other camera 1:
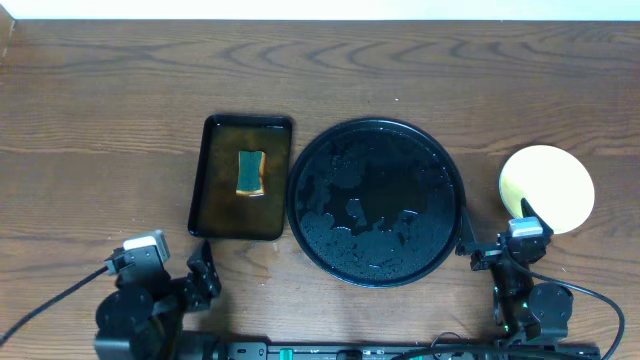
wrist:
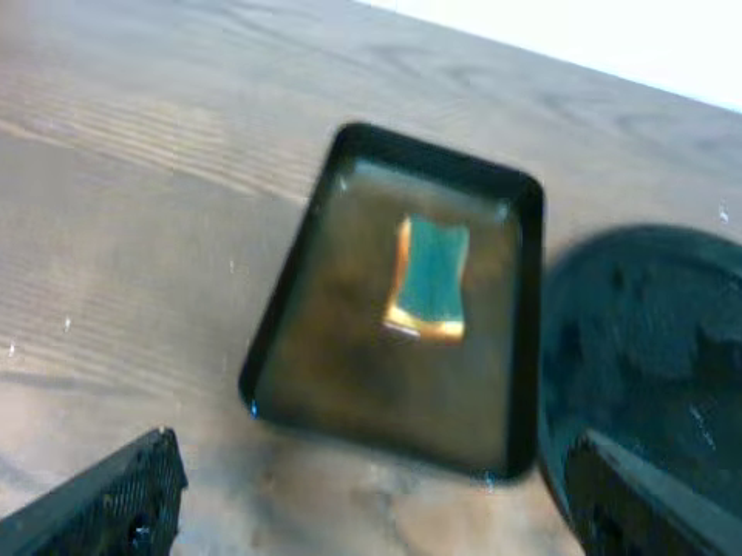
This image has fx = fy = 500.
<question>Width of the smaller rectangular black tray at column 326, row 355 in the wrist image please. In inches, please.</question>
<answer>around 8 inches</answer>
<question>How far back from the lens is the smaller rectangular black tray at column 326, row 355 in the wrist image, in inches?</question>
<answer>around 14 inches</answer>
